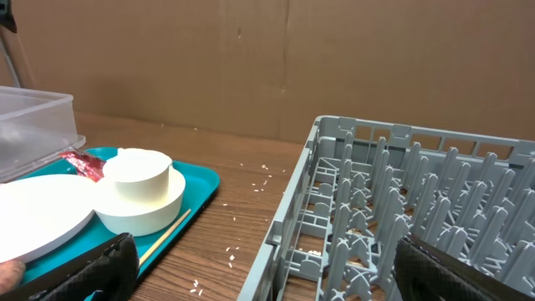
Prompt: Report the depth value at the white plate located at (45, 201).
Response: roughly 392 millimetres

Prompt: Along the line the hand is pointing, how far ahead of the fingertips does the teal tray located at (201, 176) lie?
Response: roughly 341 millimetres

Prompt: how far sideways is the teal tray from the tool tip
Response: 113 millimetres to the left

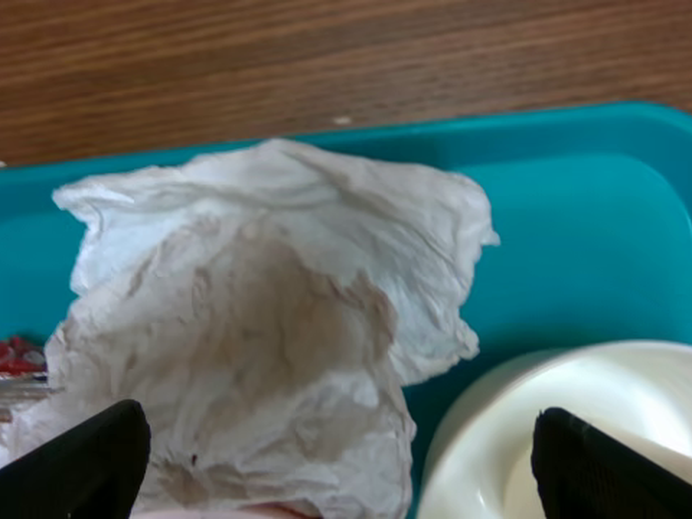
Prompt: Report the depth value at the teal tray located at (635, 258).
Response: roughly 165 millimetres

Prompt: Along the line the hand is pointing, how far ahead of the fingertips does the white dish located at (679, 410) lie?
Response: roughly 40 millimetres

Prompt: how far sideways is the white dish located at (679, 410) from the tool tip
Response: 107 millimetres to the right

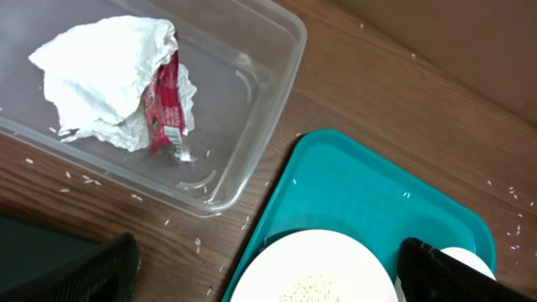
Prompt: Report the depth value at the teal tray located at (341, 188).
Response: roughly 329 millimetres

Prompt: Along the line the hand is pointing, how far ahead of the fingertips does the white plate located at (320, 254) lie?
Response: roughly 141 millimetres

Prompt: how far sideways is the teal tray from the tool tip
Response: 88 millimetres to the right

